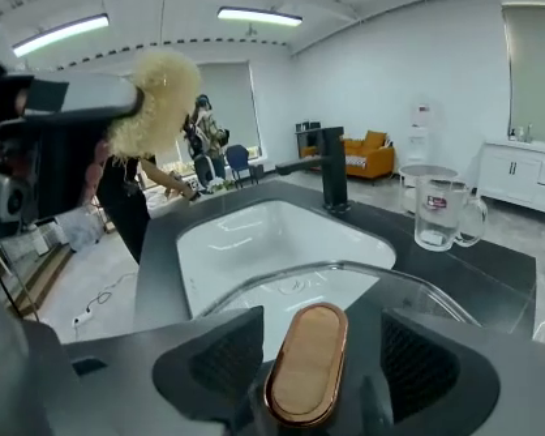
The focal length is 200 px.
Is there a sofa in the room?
Yes, there is an orange-brown sofa against the far wall.

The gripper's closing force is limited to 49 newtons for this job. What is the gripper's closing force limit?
49 newtons

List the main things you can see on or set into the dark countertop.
White sink, black faucet, clear glass mugs

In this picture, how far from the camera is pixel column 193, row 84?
approximately 0.5 feet

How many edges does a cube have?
12 edges

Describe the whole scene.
A dark countertop with a white basin and a black tap fills the middle of the view, with clear glass mugs to the right. Behind it is a bright white room with ceiling lights, seating and people on the left side. Dark gripper parts and a copper-coloured rounded piece are in the foreground.

